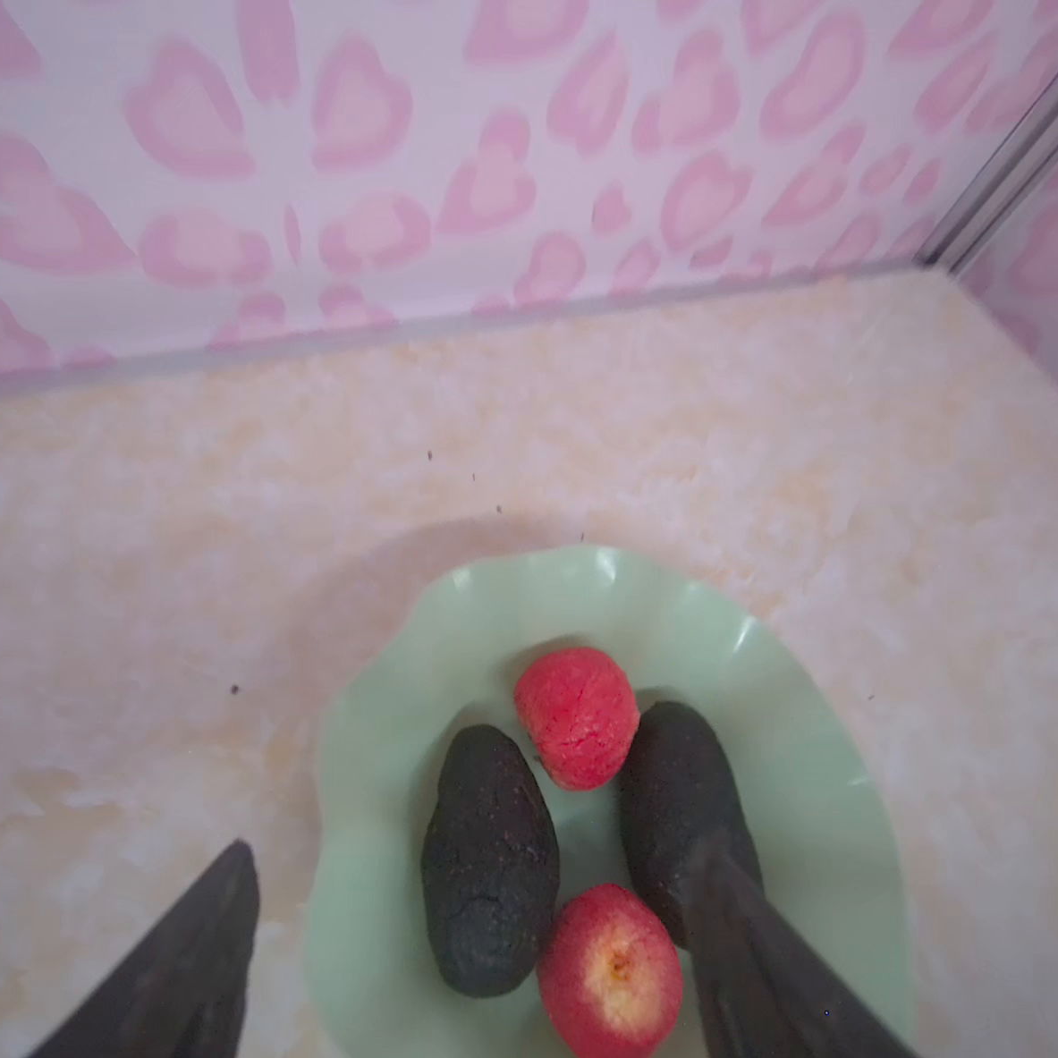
Need depth of the fruit bowl from the camera. In centimetres, please. Tell me briefly.
I'd estimate 27.9 cm.
Measured side to side, is the avocado at x=492, y=851 larger than 10 cm? Reply YES or NO.
NO
